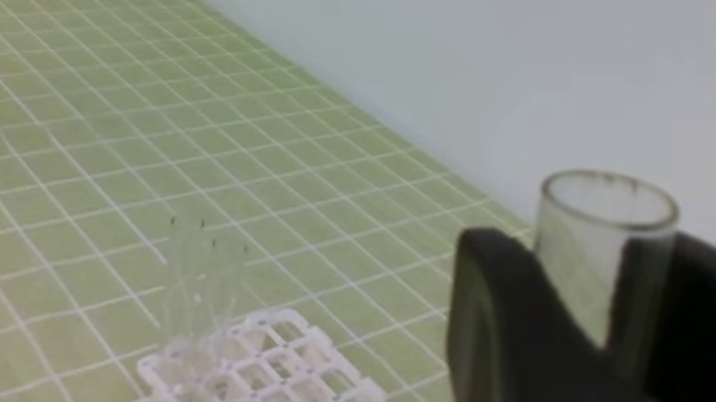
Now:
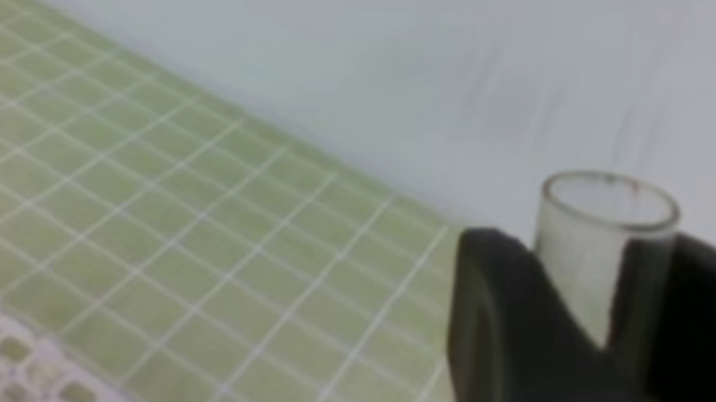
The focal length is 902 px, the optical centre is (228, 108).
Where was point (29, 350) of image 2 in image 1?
[352, 385]
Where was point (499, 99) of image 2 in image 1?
out of view
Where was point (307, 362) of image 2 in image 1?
out of view
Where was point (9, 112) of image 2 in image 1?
[344, 205]
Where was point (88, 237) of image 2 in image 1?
[405, 327]
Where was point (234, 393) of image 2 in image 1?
out of view
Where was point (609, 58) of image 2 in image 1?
out of view
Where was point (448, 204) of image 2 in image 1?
out of view
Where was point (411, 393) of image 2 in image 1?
out of view
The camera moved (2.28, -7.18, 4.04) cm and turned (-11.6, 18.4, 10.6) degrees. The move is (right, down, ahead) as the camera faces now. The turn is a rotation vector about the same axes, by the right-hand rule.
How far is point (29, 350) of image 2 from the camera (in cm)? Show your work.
Same point in image 1: (352, 385)
Lens distortion: small
Corrected for the turn = (352, 385) rotated by (11.6, -18.4, -10.6) degrees = (92, 194)
Parallax in y = 194 - 350 = -156 px
Pixels from centre = 194 - 108 = 86 px
Depth = (focal length * move down - pixels from centre * move ahead) / parallax = (902 * (-7.18) - 86 * 4.04) / (-156) = (-6476.36 - 347.44) / (-156) = -6823.8 / (-156) = 43.7 cm
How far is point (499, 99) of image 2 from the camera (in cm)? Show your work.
Same point in image 1: out of view, so can't triangulate
Estimated depth: about 65.9 cm
